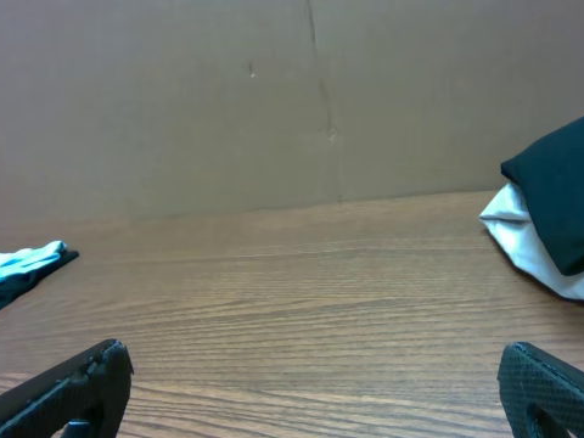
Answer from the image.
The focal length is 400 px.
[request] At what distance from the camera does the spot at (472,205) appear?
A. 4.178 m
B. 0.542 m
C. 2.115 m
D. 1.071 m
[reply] B
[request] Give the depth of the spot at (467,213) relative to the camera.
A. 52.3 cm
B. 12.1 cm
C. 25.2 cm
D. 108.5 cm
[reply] A
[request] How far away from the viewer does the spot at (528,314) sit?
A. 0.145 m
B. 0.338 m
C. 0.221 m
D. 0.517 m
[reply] B
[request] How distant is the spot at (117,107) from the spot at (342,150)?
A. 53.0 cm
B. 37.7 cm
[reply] B
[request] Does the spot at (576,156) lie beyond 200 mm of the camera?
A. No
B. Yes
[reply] B
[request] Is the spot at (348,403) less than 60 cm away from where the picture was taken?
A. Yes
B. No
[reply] A
